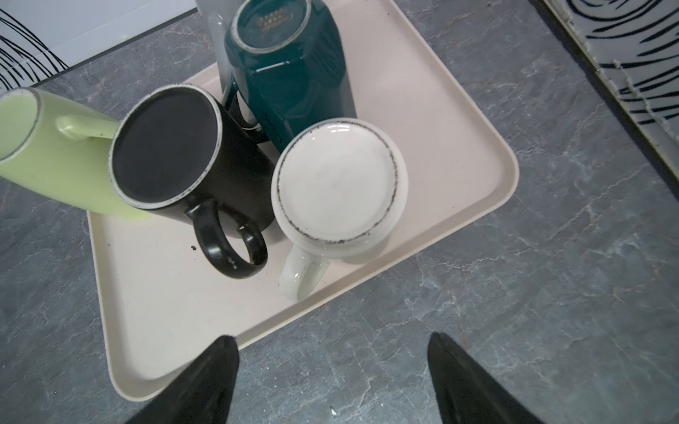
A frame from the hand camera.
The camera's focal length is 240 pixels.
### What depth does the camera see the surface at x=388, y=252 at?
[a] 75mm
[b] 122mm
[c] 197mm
[c] 197mm

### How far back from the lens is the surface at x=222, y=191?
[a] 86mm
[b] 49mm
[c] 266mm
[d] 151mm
[d] 151mm

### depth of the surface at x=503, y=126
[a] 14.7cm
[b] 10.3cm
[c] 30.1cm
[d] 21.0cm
[d] 21.0cm

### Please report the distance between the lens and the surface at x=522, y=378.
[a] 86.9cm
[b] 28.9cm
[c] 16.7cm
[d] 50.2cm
[c] 16.7cm

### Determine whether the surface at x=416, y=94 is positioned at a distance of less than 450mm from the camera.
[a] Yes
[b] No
[a] Yes

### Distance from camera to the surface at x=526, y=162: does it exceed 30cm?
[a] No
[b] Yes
[a] No

